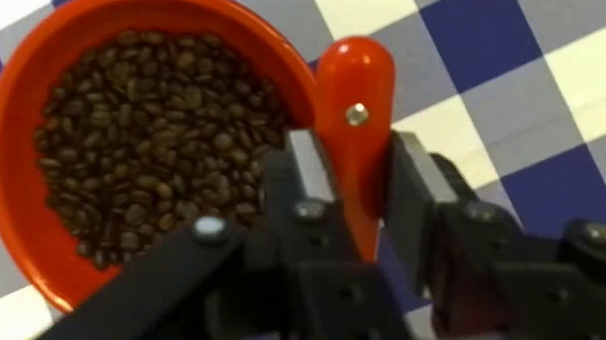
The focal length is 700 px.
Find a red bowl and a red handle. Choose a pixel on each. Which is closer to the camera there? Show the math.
Red bowl: at (173, 8), depth ~ 31.8 cm
Red handle: at (355, 71), depth ~ 15.8 cm
Compare the depths: 15.8 < 31.8
Answer: red handle
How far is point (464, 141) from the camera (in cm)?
33.6
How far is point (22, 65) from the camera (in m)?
0.32
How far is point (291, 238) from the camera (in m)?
0.12
